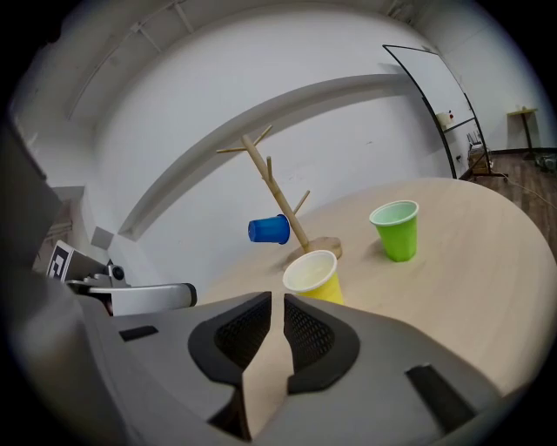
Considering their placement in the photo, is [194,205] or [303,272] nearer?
[303,272]

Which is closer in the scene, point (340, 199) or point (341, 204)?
point (341, 204)

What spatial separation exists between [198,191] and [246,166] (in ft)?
1.310

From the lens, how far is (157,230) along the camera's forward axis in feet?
3.002

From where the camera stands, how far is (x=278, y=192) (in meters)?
0.288

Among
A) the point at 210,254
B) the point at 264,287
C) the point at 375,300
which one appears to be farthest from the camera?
the point at 210,254

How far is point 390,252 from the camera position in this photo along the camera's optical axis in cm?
16.3

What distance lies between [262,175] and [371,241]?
0.916ft

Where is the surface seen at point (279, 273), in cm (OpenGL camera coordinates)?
(0.1, -13.1, -34.4)

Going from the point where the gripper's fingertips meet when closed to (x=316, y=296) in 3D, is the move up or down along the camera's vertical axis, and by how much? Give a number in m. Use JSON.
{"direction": "down", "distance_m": 0.023}

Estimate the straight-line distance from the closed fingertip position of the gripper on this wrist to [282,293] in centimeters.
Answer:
17.9

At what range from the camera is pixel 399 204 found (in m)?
0.167

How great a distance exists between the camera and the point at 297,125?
78.0 centimetres

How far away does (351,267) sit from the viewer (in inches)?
8.52

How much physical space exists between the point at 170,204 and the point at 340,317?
124.6 cm

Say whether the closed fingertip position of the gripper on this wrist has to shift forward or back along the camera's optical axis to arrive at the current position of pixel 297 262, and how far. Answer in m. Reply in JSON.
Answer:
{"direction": "forward", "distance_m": 0.084}

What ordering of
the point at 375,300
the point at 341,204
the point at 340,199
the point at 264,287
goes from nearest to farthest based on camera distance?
the point at 375,300 < the point at 264,287 < the point at 341,204 < the point at 340,199

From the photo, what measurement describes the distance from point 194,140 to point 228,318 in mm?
961

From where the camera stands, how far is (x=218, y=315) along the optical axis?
63 millimetres

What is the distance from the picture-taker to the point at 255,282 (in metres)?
0.364

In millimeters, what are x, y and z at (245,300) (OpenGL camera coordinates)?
(-25, -55, -87)

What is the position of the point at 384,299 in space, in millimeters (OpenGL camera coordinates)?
(133, -94, -126)

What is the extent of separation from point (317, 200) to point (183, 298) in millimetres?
886

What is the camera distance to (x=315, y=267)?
0.597 feet

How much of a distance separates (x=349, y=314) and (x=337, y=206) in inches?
24.31

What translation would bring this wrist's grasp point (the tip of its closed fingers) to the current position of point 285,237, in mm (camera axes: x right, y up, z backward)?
(21, 25, -179)
